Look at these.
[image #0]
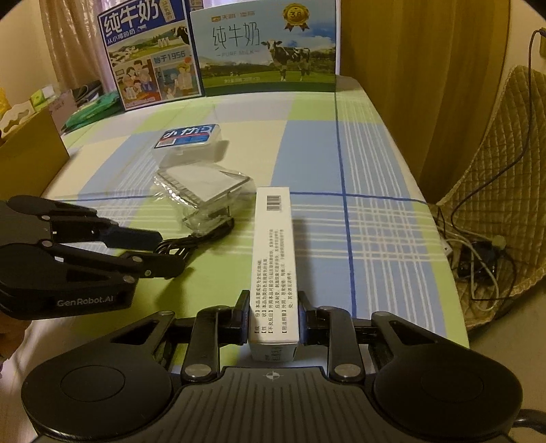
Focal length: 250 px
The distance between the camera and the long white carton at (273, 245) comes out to 14.6 cm.
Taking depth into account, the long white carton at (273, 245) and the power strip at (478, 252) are 62.8 cm apart.
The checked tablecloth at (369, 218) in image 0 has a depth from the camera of 22.4 cm.
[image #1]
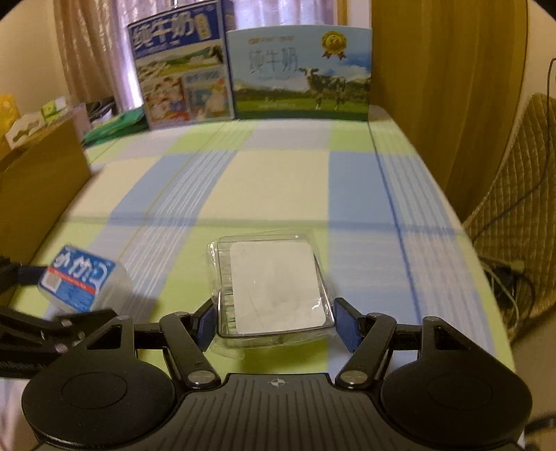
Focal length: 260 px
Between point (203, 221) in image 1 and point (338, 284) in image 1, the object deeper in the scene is point (203, 221) in image 1.
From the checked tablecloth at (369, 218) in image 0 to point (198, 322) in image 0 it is 18.7 cm.
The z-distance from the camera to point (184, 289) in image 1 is 22.0 cm.
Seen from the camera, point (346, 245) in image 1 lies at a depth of 24.5 cm.
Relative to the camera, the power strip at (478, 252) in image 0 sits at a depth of 49.1 cm.
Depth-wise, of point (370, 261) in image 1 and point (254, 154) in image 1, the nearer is point (370, 261) in image 1.
